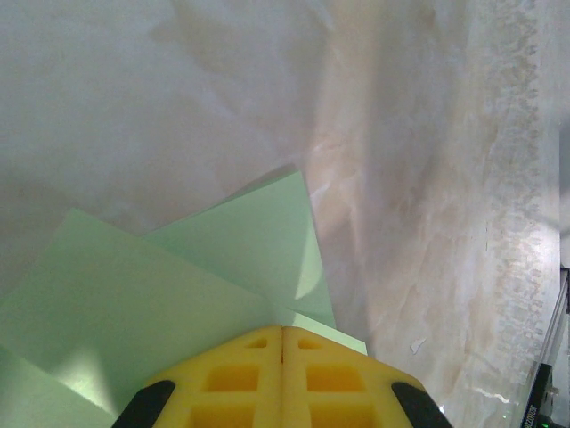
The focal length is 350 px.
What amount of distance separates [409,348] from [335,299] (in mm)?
67

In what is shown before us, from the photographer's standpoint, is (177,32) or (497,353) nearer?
(177,32)

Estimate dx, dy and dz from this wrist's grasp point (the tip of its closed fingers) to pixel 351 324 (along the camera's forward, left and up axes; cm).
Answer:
(3.2, -2.5, -0.4)

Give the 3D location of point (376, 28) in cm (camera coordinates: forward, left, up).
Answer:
(12.9, -3.6, 7.0)

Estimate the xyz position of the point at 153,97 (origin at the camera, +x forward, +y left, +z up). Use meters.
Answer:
(0.071, 0.026, 0.024)

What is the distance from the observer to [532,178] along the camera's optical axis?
33.7cm

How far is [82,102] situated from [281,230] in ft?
0.19

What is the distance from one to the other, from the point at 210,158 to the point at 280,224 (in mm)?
28

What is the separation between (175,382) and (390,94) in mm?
125

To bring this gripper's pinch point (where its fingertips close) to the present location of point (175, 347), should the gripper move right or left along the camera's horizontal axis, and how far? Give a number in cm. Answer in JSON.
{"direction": "left", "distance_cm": 2.3}

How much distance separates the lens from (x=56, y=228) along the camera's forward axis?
0.06 metres

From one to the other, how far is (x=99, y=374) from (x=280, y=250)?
53mm

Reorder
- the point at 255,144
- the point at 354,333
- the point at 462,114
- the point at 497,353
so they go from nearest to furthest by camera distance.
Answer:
the point at 255,144 < the point at 354,333 < the point at 462,114 < the point at 497,353

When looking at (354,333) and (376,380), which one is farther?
(354,333)

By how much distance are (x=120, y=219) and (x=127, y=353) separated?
1.02 inches

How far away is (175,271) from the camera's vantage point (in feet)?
0.24

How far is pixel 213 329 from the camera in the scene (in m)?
0.08

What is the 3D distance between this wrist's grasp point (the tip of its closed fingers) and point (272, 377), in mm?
28

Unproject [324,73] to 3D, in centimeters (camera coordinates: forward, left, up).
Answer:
(10.9, -1.4, 4.5)

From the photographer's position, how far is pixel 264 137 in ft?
0.30

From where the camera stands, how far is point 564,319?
54.4 centimetres

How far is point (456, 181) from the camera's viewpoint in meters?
0.19

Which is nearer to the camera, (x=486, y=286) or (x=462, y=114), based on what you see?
(x=462, y=114)

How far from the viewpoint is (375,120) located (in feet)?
0.43

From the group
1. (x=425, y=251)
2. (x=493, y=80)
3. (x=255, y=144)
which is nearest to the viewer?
(x=255, y=144)

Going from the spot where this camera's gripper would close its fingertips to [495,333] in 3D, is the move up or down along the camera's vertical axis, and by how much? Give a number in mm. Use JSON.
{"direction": "down", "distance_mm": 56}

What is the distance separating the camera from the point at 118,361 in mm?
66
